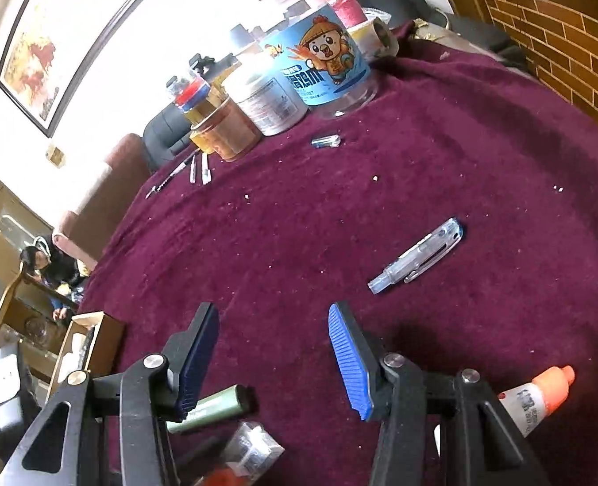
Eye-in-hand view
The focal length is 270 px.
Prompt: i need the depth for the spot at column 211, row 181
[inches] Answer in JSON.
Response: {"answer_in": 15.9}

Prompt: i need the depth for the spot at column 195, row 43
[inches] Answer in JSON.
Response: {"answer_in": 47.1}

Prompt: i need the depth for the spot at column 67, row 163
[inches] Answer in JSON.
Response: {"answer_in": 69.4}

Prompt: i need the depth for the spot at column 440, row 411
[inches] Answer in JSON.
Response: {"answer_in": 2.6}

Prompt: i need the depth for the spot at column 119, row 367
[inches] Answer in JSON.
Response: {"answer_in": 10.3}

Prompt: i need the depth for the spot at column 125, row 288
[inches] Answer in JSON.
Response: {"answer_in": 14.7}

